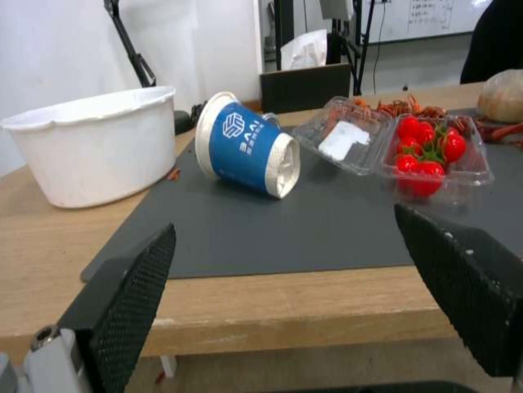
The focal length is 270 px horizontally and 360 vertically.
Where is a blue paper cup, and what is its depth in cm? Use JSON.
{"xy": [245, 144], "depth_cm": 30.6}
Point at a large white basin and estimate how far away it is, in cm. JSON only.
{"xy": [92, 144], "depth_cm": 32.0}
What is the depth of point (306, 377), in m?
1.039
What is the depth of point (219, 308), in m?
0.197
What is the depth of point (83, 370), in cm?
6.6
